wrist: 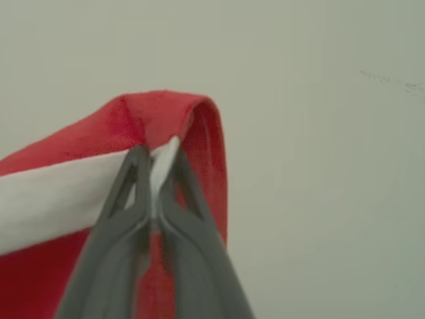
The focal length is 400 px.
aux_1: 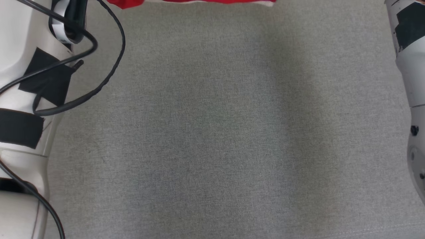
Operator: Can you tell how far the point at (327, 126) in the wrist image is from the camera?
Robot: 34.9 centimeters
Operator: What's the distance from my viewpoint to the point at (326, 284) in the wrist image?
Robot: 35.5 centimeters
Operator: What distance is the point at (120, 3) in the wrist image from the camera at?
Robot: 37.7 centimeters
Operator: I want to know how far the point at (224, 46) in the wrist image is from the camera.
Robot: 34.8 centimeters
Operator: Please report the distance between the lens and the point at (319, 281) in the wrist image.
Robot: 35.5 centimeters
